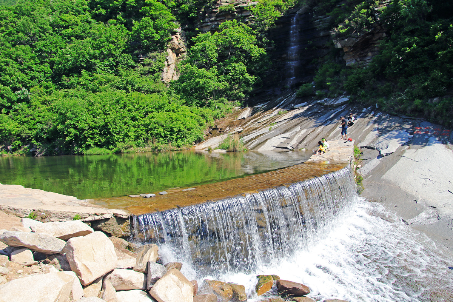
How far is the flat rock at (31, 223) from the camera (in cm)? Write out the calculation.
Edge pixels: (21, 221), (42, 223)
Real span: about 33.3 cm
Span in pixels = sqrt((42 - 21)^2 + (223 - 221)^2) = 21 px
Focal length: about 260 px
Depth = focal length * real span / span in pixels = 260 * 33.3 / 21 = 412.3 cm
